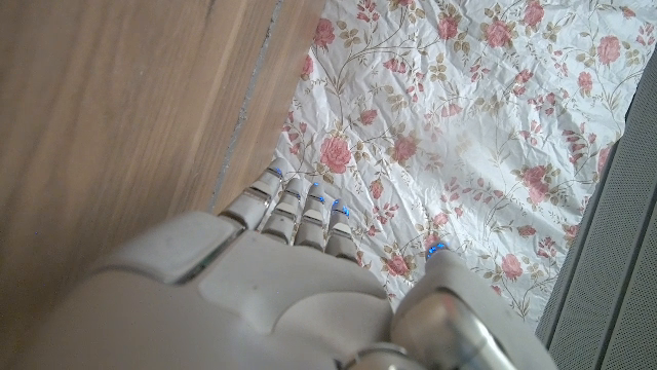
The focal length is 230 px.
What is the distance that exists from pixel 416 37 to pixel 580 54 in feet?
1.381

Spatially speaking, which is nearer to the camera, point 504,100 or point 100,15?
point 100,15

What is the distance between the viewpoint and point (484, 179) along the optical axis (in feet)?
1.925

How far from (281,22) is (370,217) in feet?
1.339

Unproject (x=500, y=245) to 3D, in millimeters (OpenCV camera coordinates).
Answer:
(445, 127, 610)

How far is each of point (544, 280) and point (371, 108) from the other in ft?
2.071

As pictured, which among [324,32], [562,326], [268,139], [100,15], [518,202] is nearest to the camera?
[100,15]

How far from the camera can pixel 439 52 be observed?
1.819 ft

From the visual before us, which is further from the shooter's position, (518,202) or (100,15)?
(518,202)

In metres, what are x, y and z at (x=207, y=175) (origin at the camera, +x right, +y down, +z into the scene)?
(-0.138, -0.018, 0.254)

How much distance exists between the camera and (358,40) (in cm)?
54.4

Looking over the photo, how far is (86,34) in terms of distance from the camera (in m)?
0.100

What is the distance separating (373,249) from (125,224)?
0.500 meters

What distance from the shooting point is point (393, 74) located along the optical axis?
1.808 feet

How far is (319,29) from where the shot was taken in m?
0.544

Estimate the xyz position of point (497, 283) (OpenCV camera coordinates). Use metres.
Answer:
(0.436, 0.220, 0.608)

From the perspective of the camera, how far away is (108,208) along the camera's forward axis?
5.54 inches

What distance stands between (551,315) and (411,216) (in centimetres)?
115.8

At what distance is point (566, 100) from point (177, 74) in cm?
80.6

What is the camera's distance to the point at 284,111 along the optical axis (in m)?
0.508

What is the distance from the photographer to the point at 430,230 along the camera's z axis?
585mm

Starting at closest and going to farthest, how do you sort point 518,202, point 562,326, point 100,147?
1. point 100,147
2. point 518,202
3. point 562,326

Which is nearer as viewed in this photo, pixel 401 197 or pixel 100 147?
pixel 100 147
